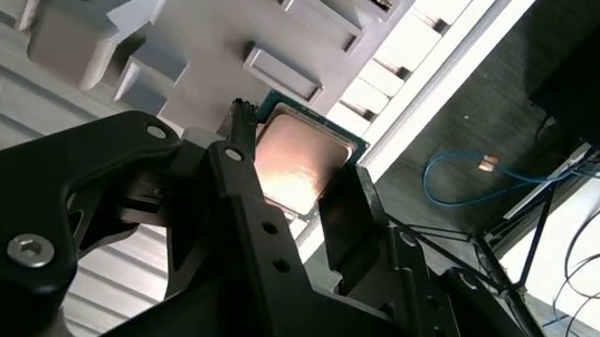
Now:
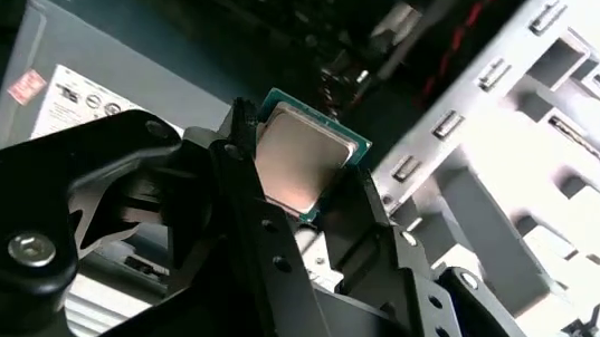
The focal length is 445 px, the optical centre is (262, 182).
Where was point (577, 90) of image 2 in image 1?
out of view
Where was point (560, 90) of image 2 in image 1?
out of view
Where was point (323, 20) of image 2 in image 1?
out of view
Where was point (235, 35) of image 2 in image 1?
out of view
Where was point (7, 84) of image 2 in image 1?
out of view
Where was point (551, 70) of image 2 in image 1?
out of view
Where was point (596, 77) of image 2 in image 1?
out of view
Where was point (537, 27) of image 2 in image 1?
out of view
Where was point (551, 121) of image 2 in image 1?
out of view
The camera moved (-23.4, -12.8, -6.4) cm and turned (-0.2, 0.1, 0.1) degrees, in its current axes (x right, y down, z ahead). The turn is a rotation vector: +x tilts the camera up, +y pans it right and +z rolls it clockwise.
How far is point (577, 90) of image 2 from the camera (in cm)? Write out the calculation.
Same point in image 1: out of view, so can't triangulate
Estimated depth ≈ 31.6 cm
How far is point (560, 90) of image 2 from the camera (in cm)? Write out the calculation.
Same point in image 1: out of view, so can't triangulate
Estimated depth ≈ 31.7 cm
